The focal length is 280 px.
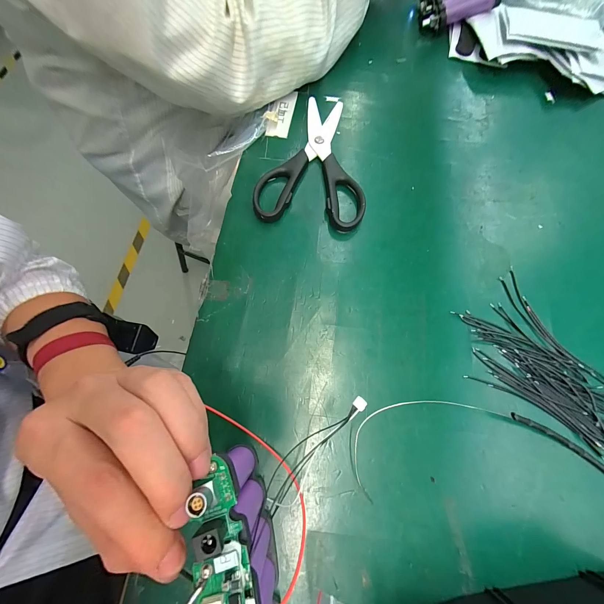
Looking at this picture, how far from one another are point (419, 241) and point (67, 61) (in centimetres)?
50.1

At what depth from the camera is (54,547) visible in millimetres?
268

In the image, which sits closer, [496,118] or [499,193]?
[499,193]

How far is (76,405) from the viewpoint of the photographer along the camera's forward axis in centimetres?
12.8

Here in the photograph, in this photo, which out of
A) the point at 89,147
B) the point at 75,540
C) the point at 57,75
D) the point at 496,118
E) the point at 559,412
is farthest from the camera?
the point at 89,147

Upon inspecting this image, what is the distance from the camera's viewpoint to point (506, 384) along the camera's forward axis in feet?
0.757

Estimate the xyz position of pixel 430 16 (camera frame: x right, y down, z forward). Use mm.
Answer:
(174, -386, 375)

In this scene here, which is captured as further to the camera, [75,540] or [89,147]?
[89,147]

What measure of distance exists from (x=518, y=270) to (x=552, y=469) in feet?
0.555

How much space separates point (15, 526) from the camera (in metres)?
0.273

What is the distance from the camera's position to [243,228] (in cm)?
27.9

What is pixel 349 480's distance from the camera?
20.4 centimetres

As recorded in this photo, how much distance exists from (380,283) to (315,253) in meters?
0.068

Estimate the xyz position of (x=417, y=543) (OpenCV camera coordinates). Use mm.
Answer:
(80, 167, 192)

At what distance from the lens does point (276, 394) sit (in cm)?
22.4

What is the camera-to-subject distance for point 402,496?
0.663 ft

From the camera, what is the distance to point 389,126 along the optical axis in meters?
0.326

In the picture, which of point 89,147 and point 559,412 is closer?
point 559,412

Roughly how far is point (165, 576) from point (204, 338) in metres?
0.149

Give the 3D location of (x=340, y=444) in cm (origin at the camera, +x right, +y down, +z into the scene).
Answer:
(2.9, 10.8, 21.1)

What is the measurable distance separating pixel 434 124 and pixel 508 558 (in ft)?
1.358

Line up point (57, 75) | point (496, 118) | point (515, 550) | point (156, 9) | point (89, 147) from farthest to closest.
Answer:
point (89, 147), point (57, 75), point (496, 118), point (156, 9), point (515, 550)

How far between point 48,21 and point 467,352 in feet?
1.699
